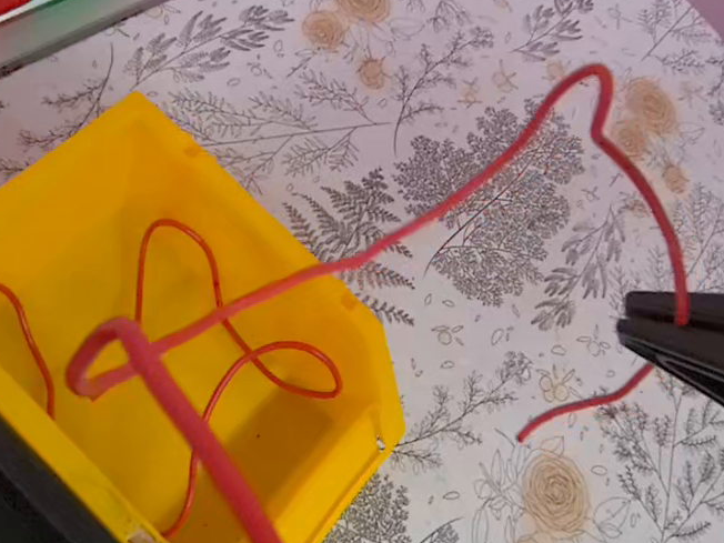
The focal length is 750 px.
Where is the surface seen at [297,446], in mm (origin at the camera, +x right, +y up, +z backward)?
(-31, -76, -353)

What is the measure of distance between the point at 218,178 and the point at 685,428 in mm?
303

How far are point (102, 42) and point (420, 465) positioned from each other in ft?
0.888

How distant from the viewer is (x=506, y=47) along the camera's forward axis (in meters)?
0.506

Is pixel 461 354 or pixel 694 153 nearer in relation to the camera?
pixel 461 354

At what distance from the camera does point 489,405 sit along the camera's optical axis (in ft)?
1.314

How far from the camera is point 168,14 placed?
16.63 inches

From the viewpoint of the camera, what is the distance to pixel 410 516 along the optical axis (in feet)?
1.194

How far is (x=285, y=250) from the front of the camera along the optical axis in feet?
1.003

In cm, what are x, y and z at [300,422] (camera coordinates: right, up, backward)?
(-3.0, -6.7, -35.8)

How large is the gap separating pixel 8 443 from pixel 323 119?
25.0 cm

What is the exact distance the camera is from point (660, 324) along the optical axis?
0.208 meters

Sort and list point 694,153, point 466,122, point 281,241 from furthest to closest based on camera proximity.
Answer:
point 694,153, point 466,122, point 281,241

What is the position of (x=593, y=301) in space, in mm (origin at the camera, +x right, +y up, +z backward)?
(138, -16, -450)

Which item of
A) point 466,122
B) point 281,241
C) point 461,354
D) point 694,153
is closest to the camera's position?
point 281,241

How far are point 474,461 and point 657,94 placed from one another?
305 mm

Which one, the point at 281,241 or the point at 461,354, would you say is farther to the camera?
the point at 461,354

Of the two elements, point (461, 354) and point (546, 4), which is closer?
point (461, 354)

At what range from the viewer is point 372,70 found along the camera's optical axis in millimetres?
459

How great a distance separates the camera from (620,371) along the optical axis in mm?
437

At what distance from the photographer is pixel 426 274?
0.417 metres

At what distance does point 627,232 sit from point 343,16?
22.3 centimetres

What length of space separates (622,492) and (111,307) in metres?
0.280
